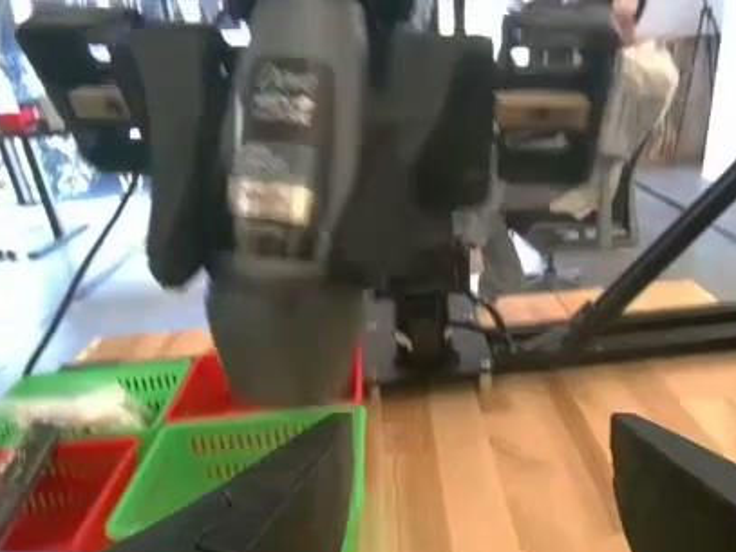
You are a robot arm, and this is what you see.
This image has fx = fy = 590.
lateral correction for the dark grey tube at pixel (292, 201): left
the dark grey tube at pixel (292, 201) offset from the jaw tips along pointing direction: 5.4 cm
